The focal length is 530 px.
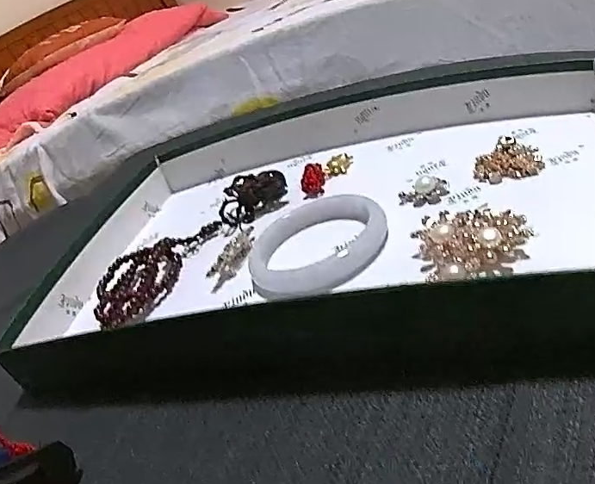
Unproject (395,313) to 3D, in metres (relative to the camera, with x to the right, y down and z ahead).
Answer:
(0.030, 0.022, 0.156)

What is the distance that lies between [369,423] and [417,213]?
121 mm

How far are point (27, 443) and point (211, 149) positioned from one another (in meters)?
0.240

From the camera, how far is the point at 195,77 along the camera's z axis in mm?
720

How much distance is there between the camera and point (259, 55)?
25.99 inches

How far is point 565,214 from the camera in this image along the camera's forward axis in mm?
205

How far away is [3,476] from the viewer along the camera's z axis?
0.161m

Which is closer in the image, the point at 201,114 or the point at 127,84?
the point at 201,114

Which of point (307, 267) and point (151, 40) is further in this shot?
point (151, 40)

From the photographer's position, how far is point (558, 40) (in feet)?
1.555

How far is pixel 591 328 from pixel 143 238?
0.313 meters

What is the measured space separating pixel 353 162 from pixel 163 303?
14.1 centimetres

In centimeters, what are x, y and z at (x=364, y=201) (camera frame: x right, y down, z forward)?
(3.2, -2.0, 25.9)

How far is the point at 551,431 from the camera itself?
12.8 cm

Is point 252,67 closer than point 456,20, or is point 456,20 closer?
point 456,20

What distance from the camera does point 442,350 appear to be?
6.31 inches

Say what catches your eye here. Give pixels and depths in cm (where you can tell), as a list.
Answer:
- white bangle (319,245)
- green tray (357,344): 17.0 cm

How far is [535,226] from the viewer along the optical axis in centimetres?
20.7
